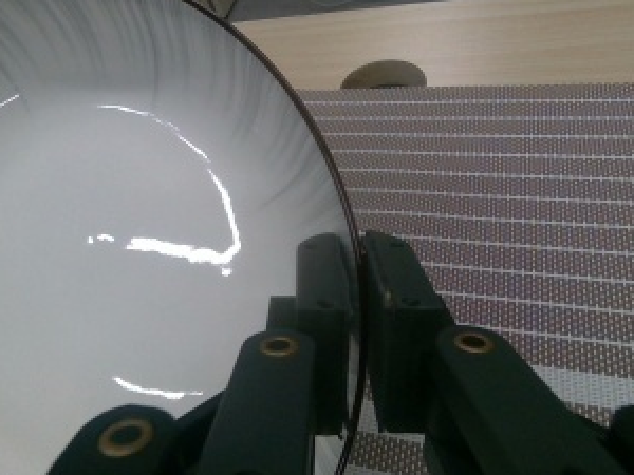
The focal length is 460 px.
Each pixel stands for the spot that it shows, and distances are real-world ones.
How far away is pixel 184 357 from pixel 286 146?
0.243 ft

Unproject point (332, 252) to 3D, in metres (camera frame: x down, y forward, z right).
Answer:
(0.003, 0.101, 0.003)

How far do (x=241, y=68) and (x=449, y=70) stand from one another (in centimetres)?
17.7

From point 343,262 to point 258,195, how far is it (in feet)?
0.173

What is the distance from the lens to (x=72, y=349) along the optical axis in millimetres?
157

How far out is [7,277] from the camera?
161 millimetres

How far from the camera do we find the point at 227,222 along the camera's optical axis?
0.149 meters

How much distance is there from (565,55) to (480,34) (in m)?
0.050

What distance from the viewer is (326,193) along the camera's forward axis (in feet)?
0.394

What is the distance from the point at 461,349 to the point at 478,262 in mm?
133

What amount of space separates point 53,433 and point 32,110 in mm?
109

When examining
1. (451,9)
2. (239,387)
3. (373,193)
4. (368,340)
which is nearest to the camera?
(239,387)

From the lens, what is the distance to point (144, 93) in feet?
0.493

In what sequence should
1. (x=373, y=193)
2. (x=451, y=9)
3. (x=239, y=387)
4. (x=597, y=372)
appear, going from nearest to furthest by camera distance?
1. (x=239, y=387)
2. (x=597, y=372)
3. (x=373, y=193)
4. (x=451, y=9)

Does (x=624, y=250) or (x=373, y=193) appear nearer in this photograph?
(x=624, y=250)

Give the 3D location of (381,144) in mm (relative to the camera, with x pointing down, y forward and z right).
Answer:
(-49, 243, 34)

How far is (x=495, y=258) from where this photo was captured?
193mm

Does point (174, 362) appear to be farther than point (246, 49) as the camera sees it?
Yes

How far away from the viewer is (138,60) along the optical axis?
0.140 meters

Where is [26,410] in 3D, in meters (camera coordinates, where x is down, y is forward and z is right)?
(0.059, 0.154, -0.100)

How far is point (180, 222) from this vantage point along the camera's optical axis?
0.508 feet

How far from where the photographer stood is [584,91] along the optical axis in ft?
0.767

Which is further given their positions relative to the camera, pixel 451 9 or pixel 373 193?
pixel 451 9
